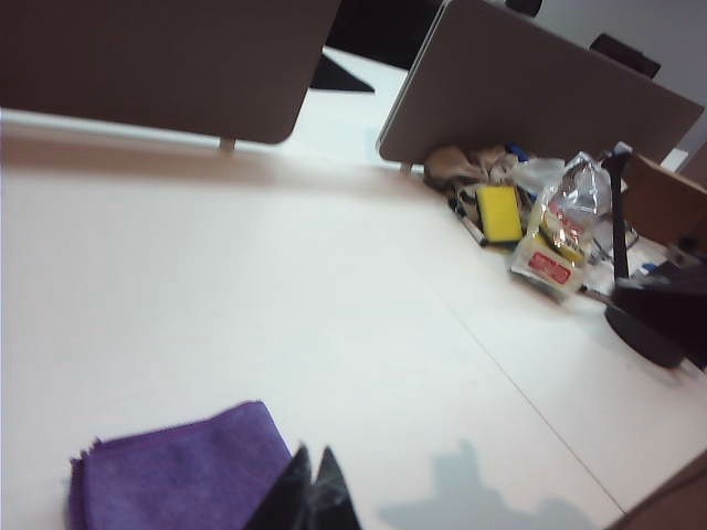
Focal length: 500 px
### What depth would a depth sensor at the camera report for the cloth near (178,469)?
Approximately 37.2 cm

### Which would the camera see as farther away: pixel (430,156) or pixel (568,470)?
Pixel (430,156)

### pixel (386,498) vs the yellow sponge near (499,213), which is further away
The yellow sponge near (499,213)

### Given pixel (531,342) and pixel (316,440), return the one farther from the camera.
Pixel (531,342)

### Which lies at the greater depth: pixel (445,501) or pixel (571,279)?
Pixel (571,279)

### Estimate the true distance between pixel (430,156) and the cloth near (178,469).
Approximately 81.7 cm

